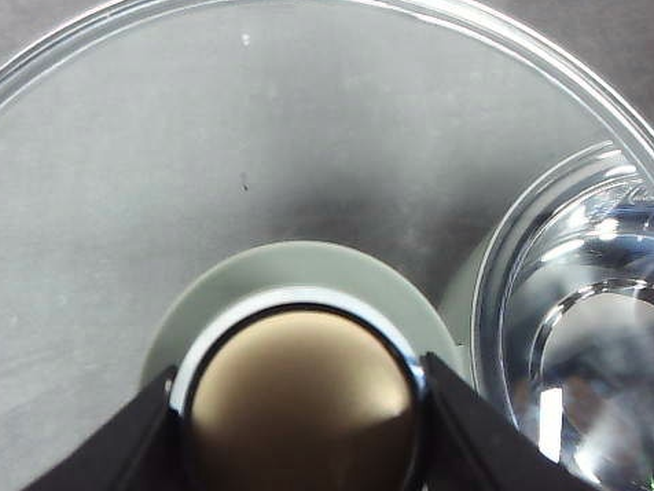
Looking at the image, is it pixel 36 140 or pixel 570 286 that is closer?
pixel 570 286

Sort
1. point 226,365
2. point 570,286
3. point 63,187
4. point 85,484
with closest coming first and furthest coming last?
point 85,484 → point 226,365 → point 570,286 → point 63,187

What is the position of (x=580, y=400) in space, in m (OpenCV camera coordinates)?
(0.146, 0.090, 0.369)

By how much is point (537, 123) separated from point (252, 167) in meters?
0.226

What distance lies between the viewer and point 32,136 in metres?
0.500

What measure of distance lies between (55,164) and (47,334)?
13.8cm

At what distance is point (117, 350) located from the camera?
433 millimetres

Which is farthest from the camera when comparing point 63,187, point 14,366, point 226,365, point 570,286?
point 63,187

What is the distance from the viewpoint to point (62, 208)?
474mm

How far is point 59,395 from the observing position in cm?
42.2

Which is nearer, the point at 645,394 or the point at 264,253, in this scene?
the point at 264,253

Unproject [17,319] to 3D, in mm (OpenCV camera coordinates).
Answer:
(-220, 53, 442)

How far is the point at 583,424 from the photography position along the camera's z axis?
14.30 inches

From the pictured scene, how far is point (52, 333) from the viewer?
43.8cm

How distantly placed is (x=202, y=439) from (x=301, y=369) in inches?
0.79

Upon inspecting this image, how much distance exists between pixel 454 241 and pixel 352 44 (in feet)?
0.635

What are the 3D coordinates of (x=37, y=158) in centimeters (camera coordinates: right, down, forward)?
(-23.0, -6.9, 49.2)

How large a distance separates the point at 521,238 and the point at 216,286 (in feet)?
0.765

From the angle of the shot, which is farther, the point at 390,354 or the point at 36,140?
the point at 36,140

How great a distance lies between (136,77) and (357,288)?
0.452 m

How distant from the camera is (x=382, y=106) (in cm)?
50.1

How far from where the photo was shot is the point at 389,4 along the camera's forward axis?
0.177 m

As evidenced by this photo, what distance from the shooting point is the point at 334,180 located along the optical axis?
478 mm
